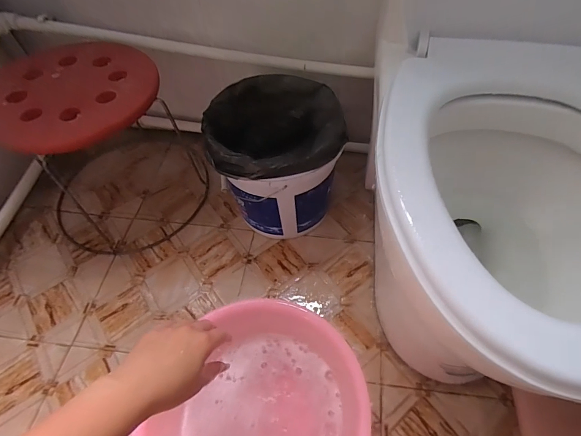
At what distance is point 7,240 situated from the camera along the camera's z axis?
2.678 ft

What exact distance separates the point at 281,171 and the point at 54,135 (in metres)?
0.388

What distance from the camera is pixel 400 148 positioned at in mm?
387

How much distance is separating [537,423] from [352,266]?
0.415m

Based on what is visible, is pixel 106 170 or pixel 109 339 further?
pixel 106 170

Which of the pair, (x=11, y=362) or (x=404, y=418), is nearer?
(x=404, y=418)

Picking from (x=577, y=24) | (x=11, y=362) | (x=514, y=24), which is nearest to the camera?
(x=577, y=24)

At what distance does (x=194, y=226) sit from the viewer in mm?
831

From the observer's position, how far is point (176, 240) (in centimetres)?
81.4

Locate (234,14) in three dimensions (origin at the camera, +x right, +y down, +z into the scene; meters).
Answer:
(-0.120, -0.443, 0.757)

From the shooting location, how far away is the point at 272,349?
64.6 cm

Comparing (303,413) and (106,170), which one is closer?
(303,413)

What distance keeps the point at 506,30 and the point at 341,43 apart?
1.046ft

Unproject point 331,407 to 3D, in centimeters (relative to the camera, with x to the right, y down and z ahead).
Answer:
(7.1, 32.2, 58.0)

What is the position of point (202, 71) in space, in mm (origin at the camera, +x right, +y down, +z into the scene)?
(-212, -355, 848)

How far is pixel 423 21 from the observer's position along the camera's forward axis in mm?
608

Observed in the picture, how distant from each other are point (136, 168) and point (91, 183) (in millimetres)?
110

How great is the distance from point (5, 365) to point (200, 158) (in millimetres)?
559

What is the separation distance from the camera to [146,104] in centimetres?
65.5

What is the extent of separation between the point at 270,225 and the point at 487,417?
53.4 cm

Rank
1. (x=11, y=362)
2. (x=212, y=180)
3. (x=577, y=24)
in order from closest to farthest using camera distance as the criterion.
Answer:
(x=577, y=24) → (x=11, y=362) → (x=212, y=180)

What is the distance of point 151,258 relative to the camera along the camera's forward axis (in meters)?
0.792

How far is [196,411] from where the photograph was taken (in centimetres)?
59.2
